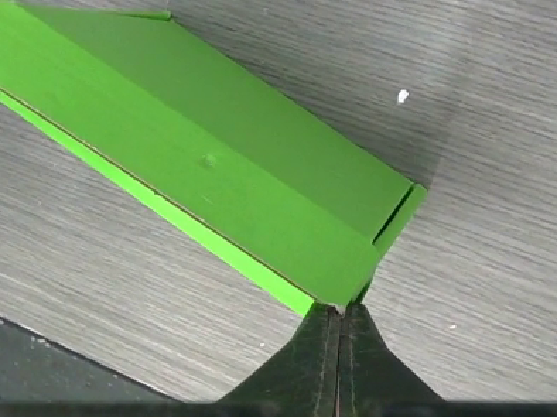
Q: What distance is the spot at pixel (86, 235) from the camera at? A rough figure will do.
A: That's 11 inches.
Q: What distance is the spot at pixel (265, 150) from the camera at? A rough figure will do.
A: That's 6 inches.
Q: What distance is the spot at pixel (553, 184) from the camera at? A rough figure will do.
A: That's 7 inches.
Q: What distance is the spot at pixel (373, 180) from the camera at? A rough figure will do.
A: That's 7 inches.
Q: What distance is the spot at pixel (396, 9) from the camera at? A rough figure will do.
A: That's 8 inches.
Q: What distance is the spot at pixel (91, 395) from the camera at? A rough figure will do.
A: That's 13 inches.
